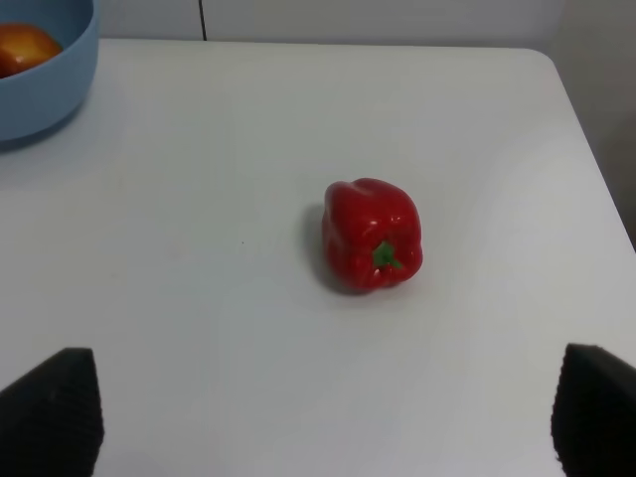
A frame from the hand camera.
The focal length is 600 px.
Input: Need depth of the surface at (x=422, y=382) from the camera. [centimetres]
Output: 40.9
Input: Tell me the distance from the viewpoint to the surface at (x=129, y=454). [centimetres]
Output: 37.4
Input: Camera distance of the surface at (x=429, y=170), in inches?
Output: 21.2
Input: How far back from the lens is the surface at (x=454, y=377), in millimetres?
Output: 412
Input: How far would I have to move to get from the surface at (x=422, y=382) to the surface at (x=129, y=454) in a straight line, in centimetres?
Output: 19.5
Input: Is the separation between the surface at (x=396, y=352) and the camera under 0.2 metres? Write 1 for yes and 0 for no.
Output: 0
